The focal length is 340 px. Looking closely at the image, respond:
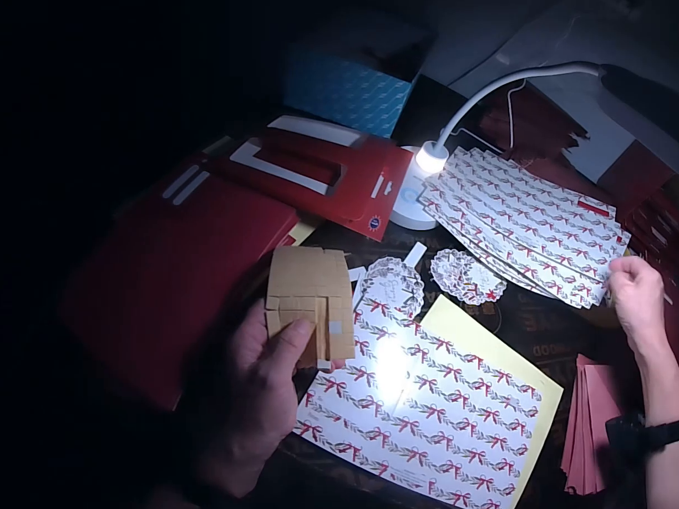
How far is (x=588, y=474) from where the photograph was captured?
0.259 meters

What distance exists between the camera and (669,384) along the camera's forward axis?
7.43 inches

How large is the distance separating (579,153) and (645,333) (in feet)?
1.914

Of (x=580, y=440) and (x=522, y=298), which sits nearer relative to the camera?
(x=580, y=440)

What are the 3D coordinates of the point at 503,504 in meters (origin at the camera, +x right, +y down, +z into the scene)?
(0.162, 0.275, 0.264)

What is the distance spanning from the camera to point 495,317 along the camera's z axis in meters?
0.403

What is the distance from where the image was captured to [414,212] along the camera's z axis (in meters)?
0.437

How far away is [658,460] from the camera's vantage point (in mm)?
166

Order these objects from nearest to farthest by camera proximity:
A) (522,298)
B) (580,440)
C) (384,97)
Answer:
(580,440), (522,298), (384,97)

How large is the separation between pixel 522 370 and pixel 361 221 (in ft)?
0.881

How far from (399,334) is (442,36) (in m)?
0.668

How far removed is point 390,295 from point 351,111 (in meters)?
0.316

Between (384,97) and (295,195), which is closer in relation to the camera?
(295,195)

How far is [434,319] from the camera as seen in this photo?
1.255 ft

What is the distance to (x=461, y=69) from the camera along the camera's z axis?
0.681 m

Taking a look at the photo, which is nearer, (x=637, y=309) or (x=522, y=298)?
(x=637, y=309)

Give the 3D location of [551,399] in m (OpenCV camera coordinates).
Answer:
(0.260, 0.186, 0.342)

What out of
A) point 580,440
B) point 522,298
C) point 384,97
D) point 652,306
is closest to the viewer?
point 652,306

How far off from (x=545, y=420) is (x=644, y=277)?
0.213 m

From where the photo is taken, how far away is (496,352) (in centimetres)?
36.9

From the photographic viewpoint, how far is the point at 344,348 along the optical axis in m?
0.262

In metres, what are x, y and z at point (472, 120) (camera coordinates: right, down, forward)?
(0.266, -0.284, 0.635)

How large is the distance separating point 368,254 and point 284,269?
147 mm
